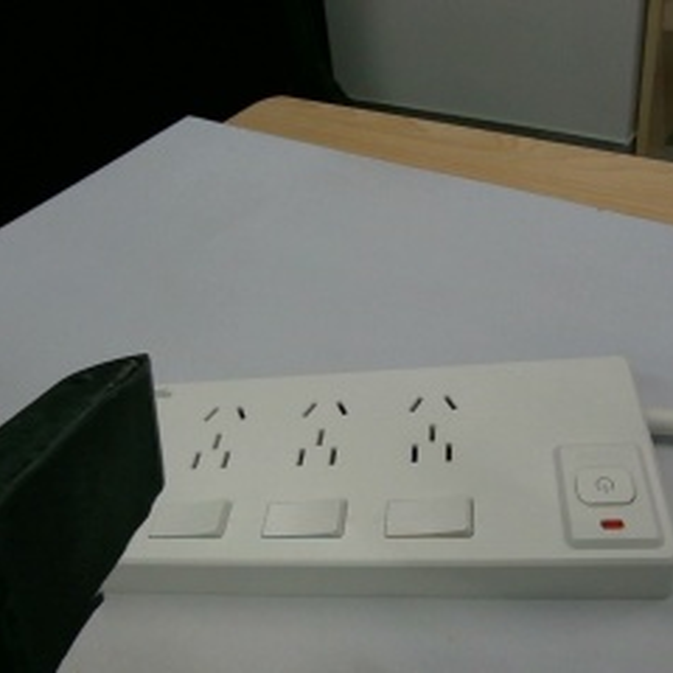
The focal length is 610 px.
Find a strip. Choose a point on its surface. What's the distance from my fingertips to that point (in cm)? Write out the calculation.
Where the fingertips would meet: pixel (431, 371), depth ≈ 11.2 cm
Strip: pixel (408, 486), depth ≈ 21.5 cm
Ahead = object depth − fingertip depth = 21.5 − 11.2 = 10.3 cm
Right of the fingertips ≈ 0.0 cm
Down from the fingertips ≈ 4.7 cm
Distance = √(ahead² + right² + down²) = √(10.3² + 0.0² + 4.7²) = 11.3 cm
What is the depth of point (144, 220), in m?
0.445
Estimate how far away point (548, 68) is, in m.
1.362
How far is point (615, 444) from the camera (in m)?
0.209
